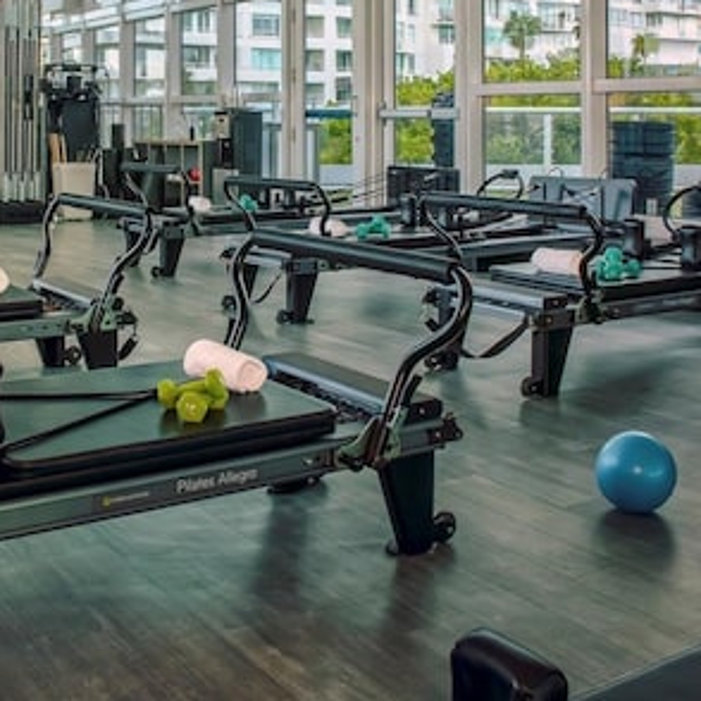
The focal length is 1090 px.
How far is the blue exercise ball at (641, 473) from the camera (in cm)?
279.3
